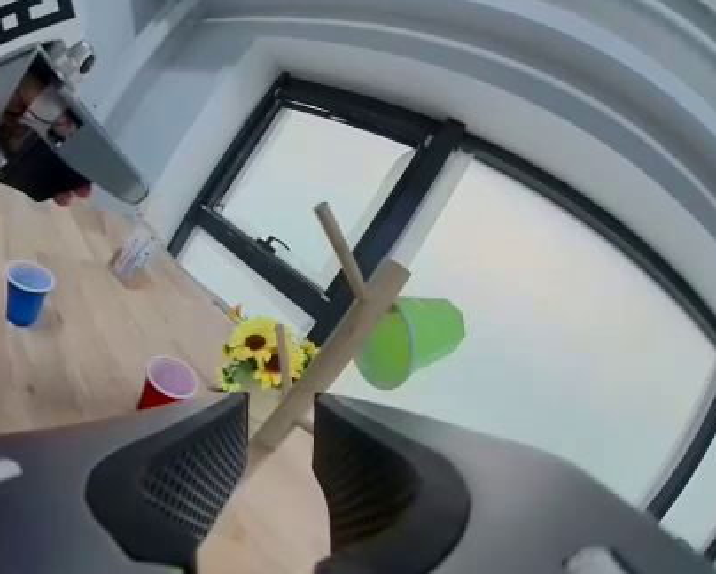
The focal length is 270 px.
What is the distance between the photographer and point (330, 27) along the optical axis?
2.695 ft

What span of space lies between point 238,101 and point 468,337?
4.728ft

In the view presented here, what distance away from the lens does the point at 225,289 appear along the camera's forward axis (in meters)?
1.152

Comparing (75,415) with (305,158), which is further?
(305,158)

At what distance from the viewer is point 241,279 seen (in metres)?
1.137

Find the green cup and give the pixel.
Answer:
(412, 341)

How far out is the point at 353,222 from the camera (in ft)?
3.629

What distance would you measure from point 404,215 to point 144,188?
0.896 m

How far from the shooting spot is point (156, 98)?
1.005m

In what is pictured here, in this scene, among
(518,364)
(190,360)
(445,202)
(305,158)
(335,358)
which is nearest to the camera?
(335,358)

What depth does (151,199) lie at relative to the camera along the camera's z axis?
34.17 inches

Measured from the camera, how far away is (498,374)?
0.945 m

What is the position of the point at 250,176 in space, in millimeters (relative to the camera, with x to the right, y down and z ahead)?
(-532, -575, 1224)

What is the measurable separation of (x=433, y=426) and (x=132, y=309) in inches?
23.76

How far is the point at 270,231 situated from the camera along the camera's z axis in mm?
1181

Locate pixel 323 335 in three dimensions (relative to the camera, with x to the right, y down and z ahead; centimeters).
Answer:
(-12.2, 18.0, 97.7)

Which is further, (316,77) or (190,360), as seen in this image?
(316,77)

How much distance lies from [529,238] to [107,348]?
1.258 m
